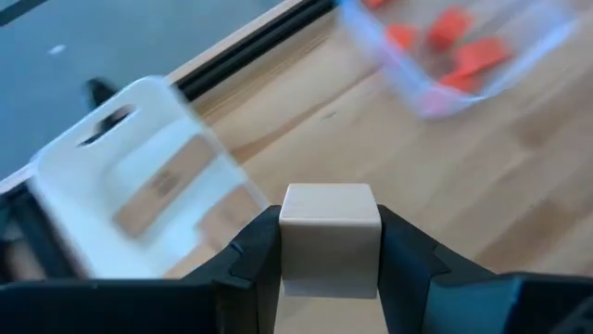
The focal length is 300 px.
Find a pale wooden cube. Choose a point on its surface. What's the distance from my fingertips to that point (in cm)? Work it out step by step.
Where the fingertips would meet: pixel (326, 222), depth ≈ 11.0 cm
Pale wooden cube: pixel (331, 223), depth ≈ 8.8 cm
Forward = object depth - fingertip depth = 8.8 - 11.0 = -2.2 cm
Right of the fingertips ≈ -0.1 cm
Down from the fingertips ≈ -0.4 cm
Distance = sqrt(forward^2 + right^2 + down^2) = sqrt((-2.2)^2 + (-0.1)^2 + (-0.4)^2) = 2.2 cm
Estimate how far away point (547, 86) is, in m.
0.344
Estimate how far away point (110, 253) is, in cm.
25.9
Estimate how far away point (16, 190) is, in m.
0.312
